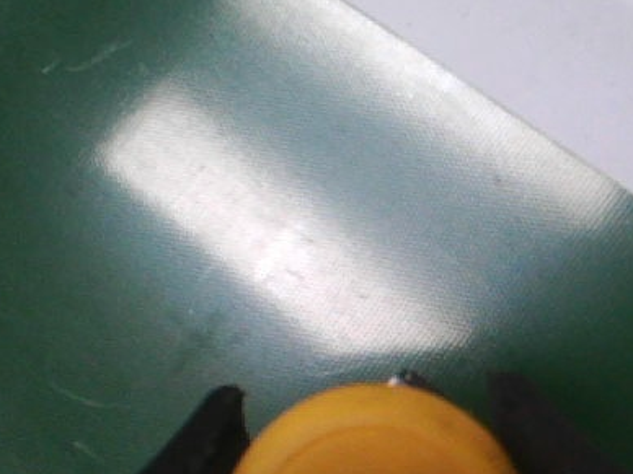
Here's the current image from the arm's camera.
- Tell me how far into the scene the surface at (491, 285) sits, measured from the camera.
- around 166 mm
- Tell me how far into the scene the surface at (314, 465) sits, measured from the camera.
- around 89 mm
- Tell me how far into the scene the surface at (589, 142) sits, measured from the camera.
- around 242 mm
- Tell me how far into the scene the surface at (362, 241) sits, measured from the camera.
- around 172 mm
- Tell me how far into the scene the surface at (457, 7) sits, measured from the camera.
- around 255 mm
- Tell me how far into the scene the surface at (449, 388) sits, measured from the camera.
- around 164 mm
